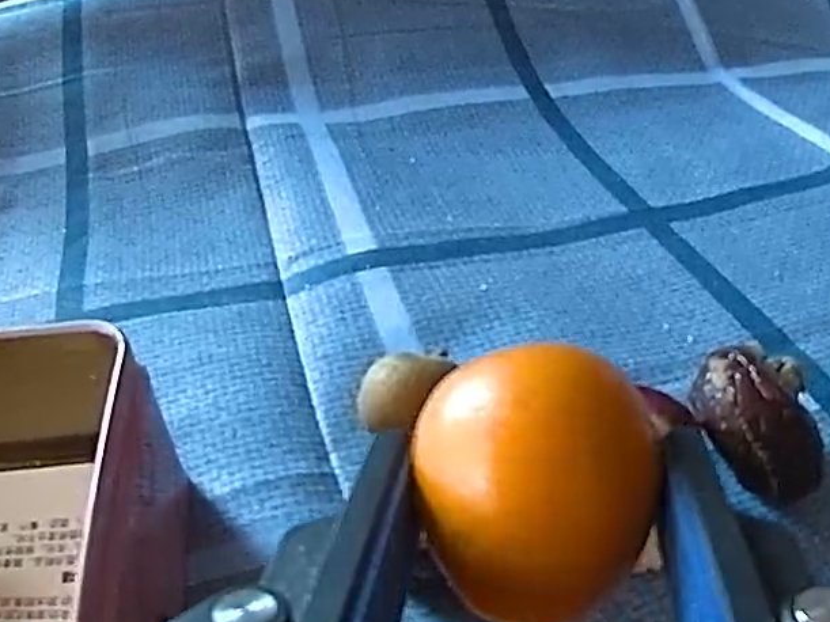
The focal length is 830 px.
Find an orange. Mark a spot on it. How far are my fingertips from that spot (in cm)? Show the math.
Where the fingertips would meet: pixel (534, 459), depth ≈ 13.1 cm
Orange: pixel (533, 450), depth ≈ 10.0 cm
Ahead = object depth - fingertip depth = 10.0 - 13.1 = -3.1 cm
Right of the fingertips ≈ 0.0 cm
Down from the fingertips ≈ -0.9 cm
Distance = √(ahead² + right² + down²) = √((-3.1)² + 0.0² + (-0.9)²) = 3.2 cm
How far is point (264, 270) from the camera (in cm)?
26.8
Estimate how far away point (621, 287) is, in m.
0.268
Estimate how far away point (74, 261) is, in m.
0.265
